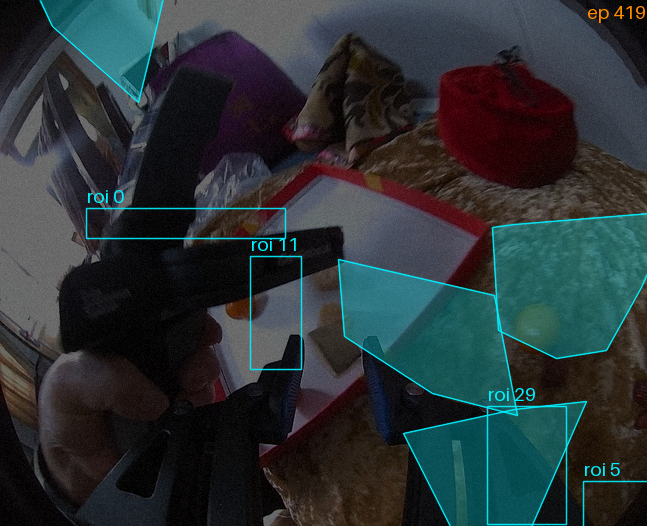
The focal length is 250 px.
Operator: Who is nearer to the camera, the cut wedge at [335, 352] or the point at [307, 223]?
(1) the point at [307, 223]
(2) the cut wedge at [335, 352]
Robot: 2
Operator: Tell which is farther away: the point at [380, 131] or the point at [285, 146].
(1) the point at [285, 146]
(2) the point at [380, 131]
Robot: 1
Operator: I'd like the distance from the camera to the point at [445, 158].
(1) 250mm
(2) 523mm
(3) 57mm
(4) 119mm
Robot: 1
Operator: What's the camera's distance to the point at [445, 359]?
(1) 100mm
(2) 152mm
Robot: 2
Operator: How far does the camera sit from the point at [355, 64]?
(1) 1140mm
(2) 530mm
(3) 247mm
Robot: 3
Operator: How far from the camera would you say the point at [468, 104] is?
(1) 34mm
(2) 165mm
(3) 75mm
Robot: 2
